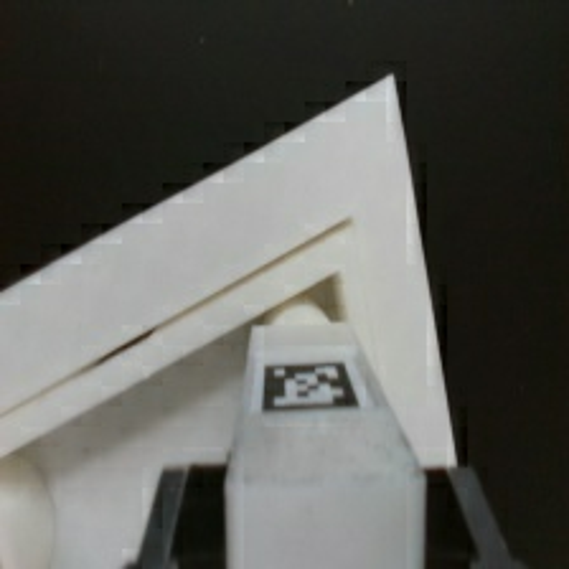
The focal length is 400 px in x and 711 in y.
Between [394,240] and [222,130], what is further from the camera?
[222,130]

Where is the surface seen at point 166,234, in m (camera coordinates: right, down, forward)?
(-0.038, -0.008, 0.124)

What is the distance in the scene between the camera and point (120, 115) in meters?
0.148

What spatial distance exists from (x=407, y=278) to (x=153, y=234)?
80mm

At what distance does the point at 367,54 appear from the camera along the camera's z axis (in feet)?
0.499

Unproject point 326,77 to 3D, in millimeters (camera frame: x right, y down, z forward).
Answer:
(14, -43, 152)

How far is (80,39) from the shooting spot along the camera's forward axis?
146mm

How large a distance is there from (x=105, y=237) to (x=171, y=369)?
1.66 inches

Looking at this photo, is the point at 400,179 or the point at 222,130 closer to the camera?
the point at 400,179

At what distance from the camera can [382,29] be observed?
152 mm

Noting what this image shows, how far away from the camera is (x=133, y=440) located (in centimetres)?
15.5

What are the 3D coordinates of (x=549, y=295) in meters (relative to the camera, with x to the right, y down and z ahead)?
(0.105, 0.004, 0.161)

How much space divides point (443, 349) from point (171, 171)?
0.369ft

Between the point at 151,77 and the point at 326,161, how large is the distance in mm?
70

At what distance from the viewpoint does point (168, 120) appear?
0.490 ft

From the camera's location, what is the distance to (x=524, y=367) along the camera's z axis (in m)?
0.162

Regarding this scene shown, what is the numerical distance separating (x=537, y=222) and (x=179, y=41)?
0.144 metres

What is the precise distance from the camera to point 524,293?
0.161 metres

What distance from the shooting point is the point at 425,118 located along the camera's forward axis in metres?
0.155

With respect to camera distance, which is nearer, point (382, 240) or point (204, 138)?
point (382, 240)

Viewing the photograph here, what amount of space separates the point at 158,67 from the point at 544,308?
0.159 meters
